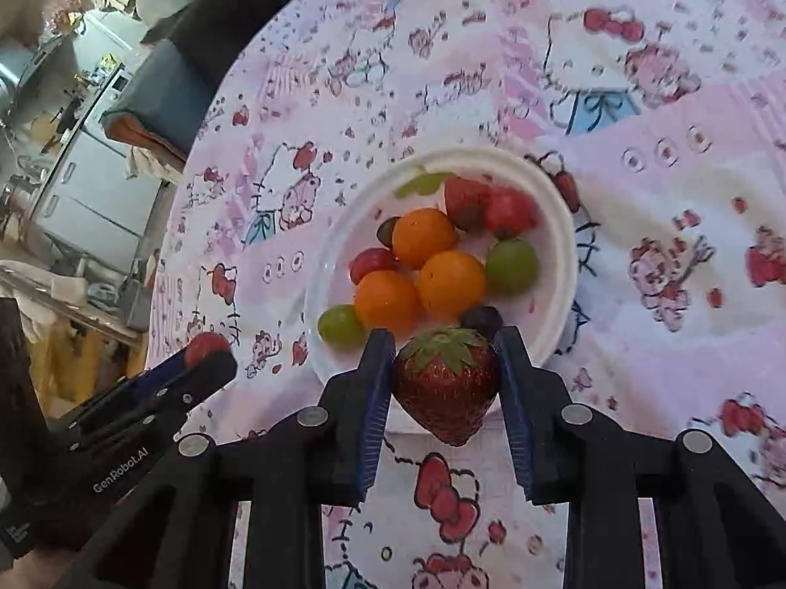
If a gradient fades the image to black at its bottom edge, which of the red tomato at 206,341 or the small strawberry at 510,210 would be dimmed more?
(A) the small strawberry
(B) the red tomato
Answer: B
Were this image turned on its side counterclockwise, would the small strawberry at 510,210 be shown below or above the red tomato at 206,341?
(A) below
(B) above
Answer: B
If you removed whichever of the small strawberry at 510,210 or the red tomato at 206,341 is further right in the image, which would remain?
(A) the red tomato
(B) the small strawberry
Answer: A
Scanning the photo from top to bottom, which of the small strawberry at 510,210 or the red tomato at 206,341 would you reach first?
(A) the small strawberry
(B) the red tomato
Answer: A
